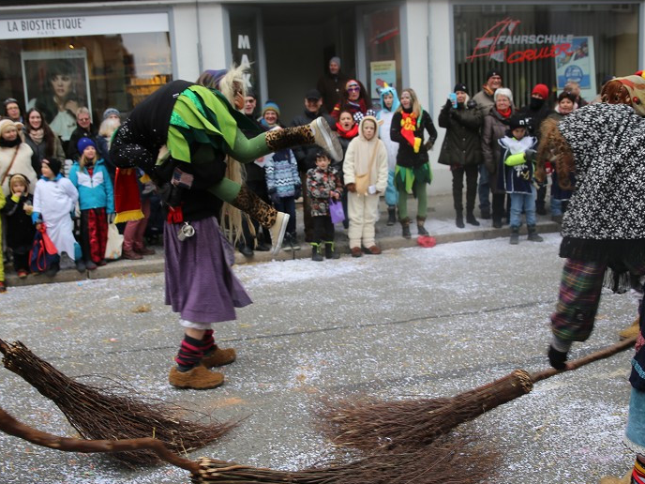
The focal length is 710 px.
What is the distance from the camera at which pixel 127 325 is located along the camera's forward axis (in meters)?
6.26

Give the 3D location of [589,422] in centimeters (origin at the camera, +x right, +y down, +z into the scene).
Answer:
(145, 98, 385)

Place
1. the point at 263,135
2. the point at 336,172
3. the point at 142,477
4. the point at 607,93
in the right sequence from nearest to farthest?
the point at 607,93 → the point at 142,477 → the point at 263,135 → the point at 336,172

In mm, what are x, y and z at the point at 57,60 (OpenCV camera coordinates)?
(-4188, -2869, 11188)

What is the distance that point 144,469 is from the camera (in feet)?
11.8

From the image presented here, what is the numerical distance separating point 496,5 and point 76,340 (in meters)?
9.56

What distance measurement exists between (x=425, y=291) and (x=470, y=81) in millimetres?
6616

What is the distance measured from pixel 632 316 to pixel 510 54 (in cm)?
801

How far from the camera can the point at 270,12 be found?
1273 cm

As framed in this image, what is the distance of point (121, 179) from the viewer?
4836 millimetres

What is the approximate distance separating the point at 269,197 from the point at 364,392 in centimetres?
494

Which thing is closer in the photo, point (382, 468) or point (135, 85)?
point (382, 468)

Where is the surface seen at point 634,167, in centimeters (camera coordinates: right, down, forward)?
(119, -28, 268)

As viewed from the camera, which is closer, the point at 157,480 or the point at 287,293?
the point at 157,480

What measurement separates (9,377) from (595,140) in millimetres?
4255

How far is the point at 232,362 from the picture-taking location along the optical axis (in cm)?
513

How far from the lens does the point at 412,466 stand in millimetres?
3162

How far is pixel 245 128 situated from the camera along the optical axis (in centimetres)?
444

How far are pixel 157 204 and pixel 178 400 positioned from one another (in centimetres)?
530

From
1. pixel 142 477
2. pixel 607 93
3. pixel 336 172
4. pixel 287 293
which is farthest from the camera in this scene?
pixel 336 172

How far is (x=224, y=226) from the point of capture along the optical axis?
4.94 m

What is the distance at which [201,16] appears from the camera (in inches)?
438

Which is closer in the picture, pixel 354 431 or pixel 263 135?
pixel 354 431
